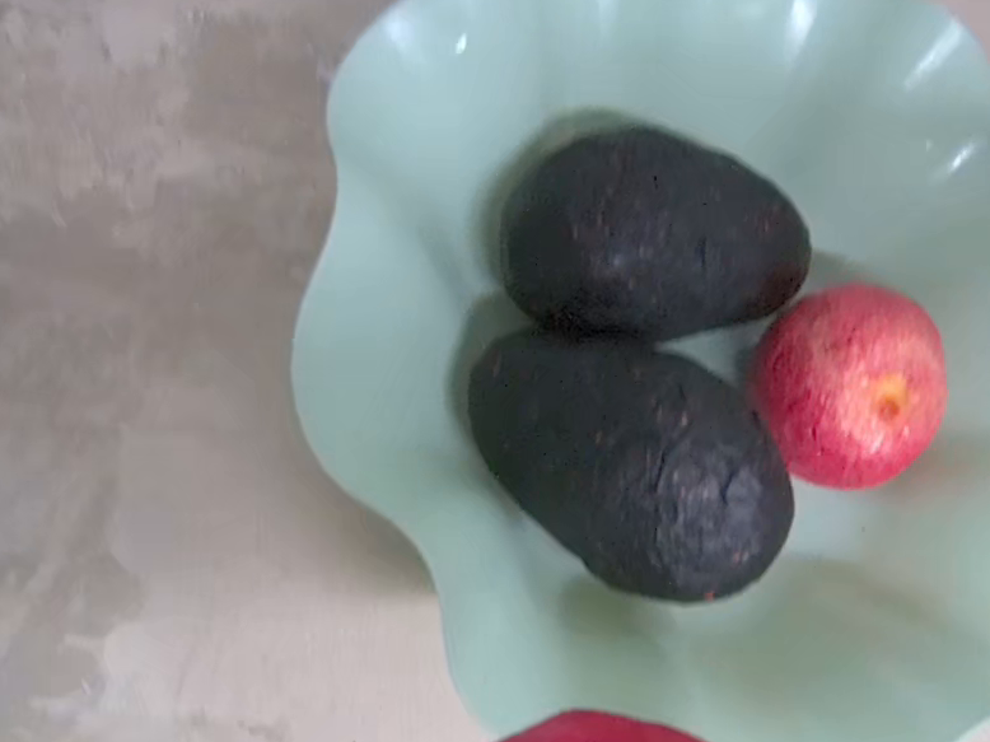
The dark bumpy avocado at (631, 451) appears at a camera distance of 21cm.
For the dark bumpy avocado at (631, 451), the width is 6cm.
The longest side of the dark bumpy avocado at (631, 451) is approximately 9cm.
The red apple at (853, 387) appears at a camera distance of 24cm.
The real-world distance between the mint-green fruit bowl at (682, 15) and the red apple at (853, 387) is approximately 11cm.
